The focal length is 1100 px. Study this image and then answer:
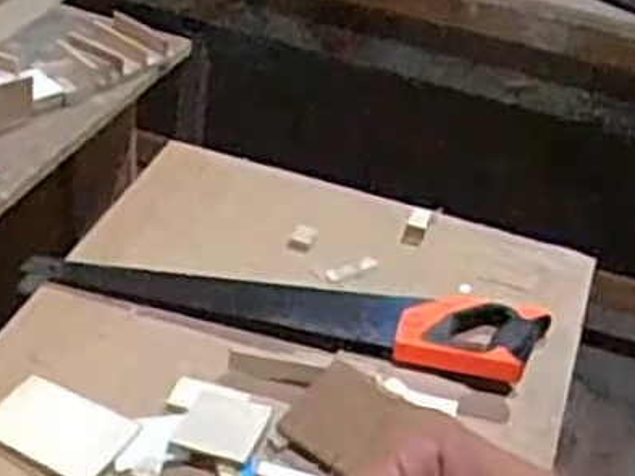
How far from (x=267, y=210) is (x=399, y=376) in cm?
26.7

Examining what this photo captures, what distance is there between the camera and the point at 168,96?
7.423ft

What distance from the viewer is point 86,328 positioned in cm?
106.8

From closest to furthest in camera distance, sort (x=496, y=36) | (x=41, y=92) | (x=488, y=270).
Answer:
(x=488, y=270)
(x=41, y=92)
(x=496, y=36)

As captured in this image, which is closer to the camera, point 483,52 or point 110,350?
point 110,350

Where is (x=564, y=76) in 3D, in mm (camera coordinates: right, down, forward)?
(424, -277, 1885)

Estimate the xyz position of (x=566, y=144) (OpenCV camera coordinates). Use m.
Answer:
(0.444, -0.168, 1.973)

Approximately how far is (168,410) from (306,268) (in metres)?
0.25

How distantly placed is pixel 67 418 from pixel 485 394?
0.38 metres

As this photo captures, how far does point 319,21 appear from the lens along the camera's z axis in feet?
6.62

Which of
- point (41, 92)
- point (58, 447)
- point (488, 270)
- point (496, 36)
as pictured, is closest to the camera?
point (58, 447)

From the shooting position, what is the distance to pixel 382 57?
6.622ft

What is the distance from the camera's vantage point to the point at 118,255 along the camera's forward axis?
1.16 meters

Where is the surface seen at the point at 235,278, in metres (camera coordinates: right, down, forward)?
(-0.086, 0.041, 1.150)

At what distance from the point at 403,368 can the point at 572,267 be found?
0.28 metres

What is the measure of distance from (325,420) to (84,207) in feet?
3.16

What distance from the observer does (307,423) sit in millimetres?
969

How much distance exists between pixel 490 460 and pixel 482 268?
2.931ft

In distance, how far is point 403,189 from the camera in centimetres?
230.3

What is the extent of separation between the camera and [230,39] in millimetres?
2107

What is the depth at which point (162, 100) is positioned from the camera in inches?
89.78

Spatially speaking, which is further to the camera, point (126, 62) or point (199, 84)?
point (199, 84)

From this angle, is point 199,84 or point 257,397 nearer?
point 257,397
